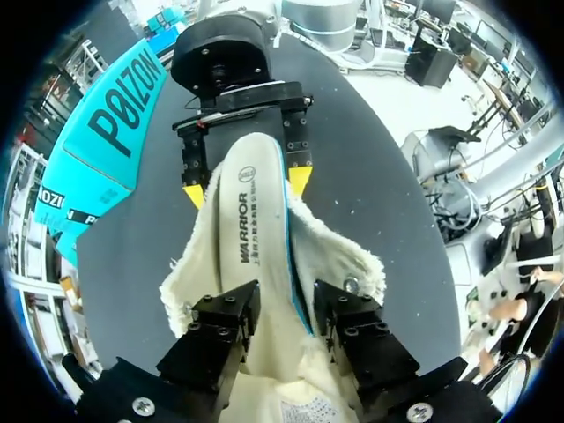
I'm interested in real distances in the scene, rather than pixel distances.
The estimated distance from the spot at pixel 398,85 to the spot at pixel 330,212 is 1944 mm.
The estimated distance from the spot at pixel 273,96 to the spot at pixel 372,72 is 1942 mm.
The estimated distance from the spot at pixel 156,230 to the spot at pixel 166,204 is 35 mm.
